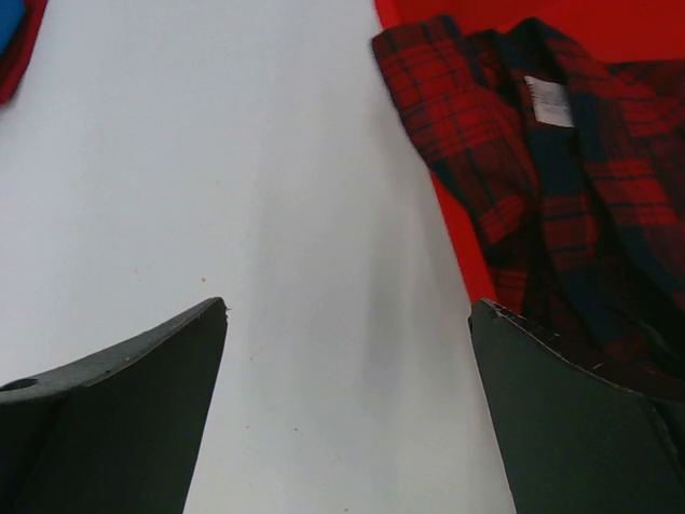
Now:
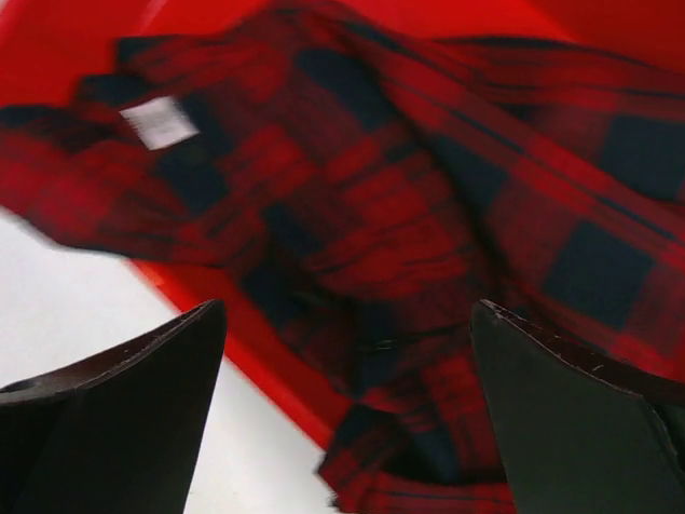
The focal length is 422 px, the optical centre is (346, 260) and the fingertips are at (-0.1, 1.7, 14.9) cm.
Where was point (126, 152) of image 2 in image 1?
[507, 105]
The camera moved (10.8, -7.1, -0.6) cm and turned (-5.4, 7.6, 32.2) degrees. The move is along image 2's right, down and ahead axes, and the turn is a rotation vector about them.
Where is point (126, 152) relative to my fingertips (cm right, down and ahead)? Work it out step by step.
In image 1: (507, 105)
Lens distortion: small
With the camera's turn undone = (507, 105) rotated by (5.4, -7.6, -32.2) degrees = (336, 16)
Disparity in x = 336 - 126 = 210 px
Pixels from centre = 336 - 346 = -10 px
Depth = (focal length × move right - pixels from centre × move ahead) / disparity = (422 × 10.8 - (-10) × (-0.6)) / 210 = (4557.6 - 6) / 210 = 4551.6 / 210 = 21.7 cm
Right of the camera = (x - centre x) × depth / focal length = (126 - 346) × 21.7 / 422 = -11.3 cm
Down from the camera = (y - centre y) × depth / focal length = (152 - 260) × 21.7 / 422 = -5.6 cm
Offset = (right, down, depth) - fingertips = (-11.3, -5.6, 21.7) - (-0.1, 1.7, 14.9) = (-11.2, -7.3, 6.8) cm
Between the fingers? no
